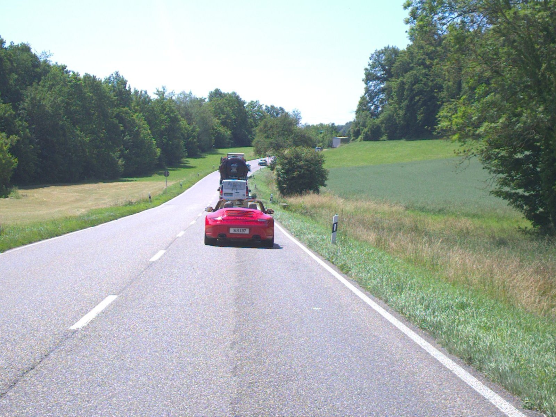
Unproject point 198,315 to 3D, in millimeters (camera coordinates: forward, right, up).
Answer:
(14369, -956, -1277)

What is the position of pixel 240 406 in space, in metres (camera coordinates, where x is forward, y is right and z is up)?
(8.43, -0.27, -1.39)

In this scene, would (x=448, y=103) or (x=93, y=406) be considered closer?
(x=93, y=406)

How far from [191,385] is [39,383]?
45.8 inches

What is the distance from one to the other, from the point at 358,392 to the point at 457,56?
54.6 meters

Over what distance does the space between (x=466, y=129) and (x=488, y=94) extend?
207 cm

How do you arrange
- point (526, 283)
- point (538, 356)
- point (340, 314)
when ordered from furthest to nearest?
point (526, 283)
point (340, 314)
point (538, 356)

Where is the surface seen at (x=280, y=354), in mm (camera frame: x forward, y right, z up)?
(11065, 25, -1345)

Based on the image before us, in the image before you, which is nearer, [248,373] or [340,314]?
[248,373]

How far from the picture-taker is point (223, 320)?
45.8ft

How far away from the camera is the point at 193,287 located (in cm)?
1849

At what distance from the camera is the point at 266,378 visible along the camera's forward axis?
31.6 ft

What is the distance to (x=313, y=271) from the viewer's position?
75.5 ft

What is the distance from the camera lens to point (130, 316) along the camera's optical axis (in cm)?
1415

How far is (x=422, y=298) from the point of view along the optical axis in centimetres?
1556

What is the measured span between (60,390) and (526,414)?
3.42m

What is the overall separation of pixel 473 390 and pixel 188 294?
8.37m

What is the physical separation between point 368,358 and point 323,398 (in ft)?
7.28

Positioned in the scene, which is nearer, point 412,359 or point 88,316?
point 412,359

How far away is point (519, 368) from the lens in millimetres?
9736

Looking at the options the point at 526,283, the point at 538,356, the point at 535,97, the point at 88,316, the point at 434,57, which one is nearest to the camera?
the point at 538,356

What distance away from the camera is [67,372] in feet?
31.7

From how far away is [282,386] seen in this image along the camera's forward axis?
9.32 m
